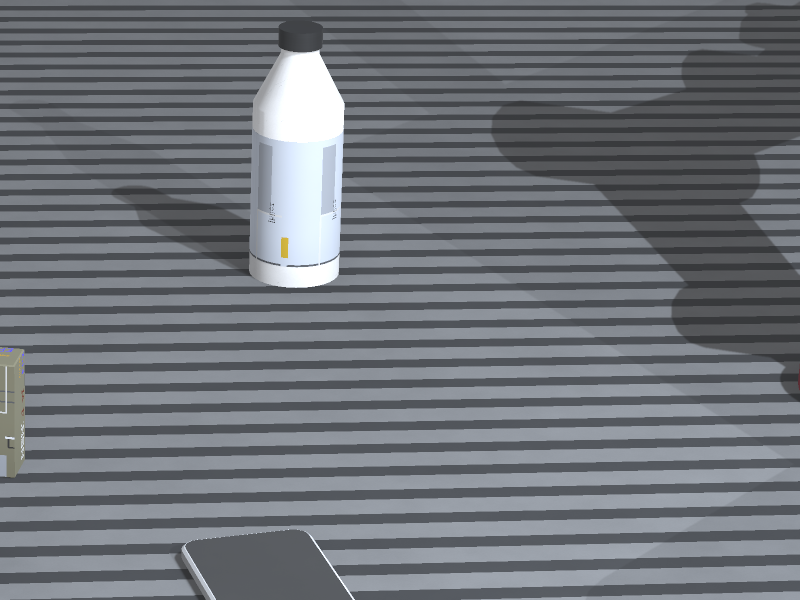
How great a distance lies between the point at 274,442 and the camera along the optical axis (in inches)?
79.42

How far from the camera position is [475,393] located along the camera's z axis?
82.63 inches

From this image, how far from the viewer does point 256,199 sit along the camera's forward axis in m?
2.246

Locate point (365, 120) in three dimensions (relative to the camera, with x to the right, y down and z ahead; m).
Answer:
(-0.027, -0.141, 2.587)

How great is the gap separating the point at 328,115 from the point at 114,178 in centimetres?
28.1

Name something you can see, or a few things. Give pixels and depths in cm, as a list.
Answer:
- bottle (296, 165): 222.1 cm

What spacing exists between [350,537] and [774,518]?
0.253 meters

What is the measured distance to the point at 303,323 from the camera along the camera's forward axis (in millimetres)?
2196

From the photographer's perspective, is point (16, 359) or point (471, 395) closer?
point (16, 359)

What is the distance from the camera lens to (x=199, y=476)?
1968 mm

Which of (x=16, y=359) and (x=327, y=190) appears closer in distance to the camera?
(x=16, y=359)

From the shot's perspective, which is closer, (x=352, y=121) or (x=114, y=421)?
(x=114, y=421)

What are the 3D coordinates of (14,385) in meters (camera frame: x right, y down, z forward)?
(-0.226, 0.050, 1.933)

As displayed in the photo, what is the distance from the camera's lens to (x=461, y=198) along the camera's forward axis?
243.1 centimetres

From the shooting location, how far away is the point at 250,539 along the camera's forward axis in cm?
187.3

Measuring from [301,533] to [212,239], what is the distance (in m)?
0.490

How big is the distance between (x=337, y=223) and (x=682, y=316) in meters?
0.244

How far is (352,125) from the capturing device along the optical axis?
101.38 inches
